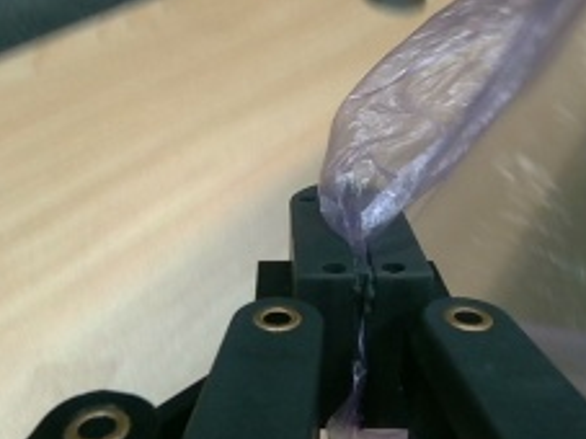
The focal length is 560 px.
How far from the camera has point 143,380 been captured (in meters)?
0.208

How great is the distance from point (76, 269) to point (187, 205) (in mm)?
56

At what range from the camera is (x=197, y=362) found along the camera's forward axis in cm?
21.5

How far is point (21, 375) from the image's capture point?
0.204 meters

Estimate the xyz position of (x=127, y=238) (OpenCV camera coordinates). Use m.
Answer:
(-0.072, 0.008, 0.244)

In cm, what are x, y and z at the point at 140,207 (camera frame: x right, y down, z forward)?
(-6.9, -0.5, 25.4)

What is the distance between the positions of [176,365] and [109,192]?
90mm

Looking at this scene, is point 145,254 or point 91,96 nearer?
point 145,254

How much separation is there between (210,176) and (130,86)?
0.075m

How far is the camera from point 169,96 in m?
0.300

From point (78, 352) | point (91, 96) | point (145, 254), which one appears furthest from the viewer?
point (91, 96)

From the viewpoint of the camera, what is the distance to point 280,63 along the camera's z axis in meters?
0.328

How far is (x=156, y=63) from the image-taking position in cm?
31.4

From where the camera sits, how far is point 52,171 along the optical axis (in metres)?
0.260

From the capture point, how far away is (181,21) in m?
0.339

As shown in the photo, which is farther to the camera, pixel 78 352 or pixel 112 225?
pixel 112 225

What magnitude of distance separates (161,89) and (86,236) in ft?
0.327

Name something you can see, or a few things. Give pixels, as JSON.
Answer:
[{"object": "plastic bag", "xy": [450, 76]}]
